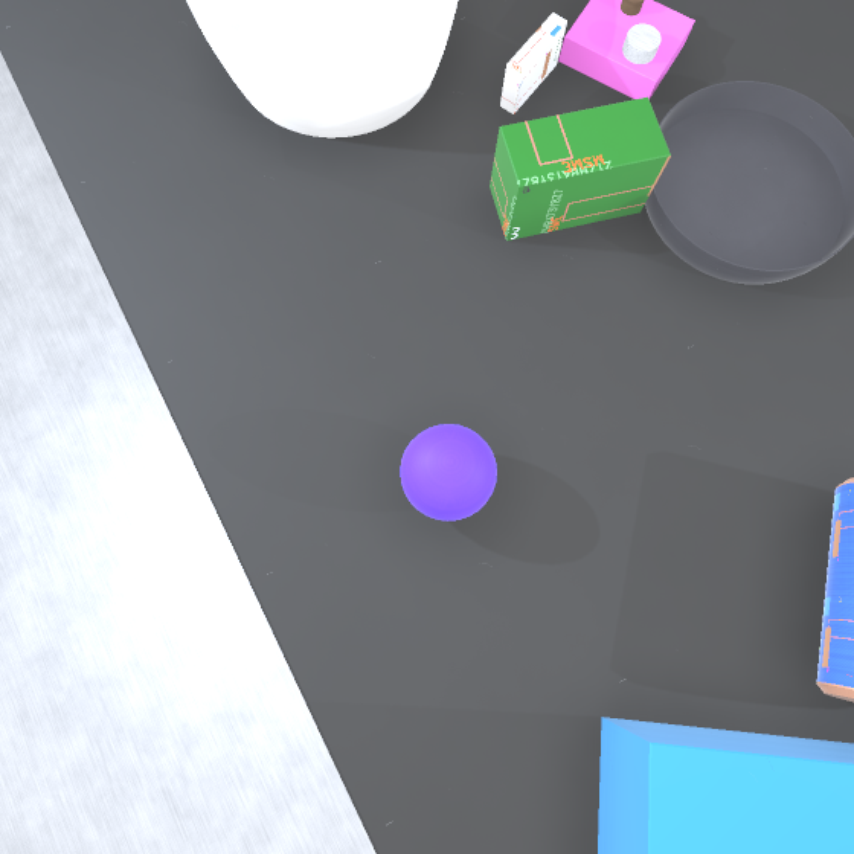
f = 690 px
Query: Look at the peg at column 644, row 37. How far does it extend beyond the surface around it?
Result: 1.2cm
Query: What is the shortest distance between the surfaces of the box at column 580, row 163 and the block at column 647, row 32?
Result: 5.3cm
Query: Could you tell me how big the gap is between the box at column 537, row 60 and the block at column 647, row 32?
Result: 0.5cm
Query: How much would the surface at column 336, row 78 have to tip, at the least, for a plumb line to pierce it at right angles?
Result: 84 deg
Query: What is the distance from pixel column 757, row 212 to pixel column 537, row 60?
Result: 18.6cm
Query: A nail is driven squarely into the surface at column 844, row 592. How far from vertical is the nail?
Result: 77 deg
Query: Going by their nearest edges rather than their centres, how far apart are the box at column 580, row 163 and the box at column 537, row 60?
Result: 5.5cm
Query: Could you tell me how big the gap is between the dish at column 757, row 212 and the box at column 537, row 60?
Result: 9.3cm
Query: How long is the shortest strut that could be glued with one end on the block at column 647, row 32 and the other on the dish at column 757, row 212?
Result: 2.4cm
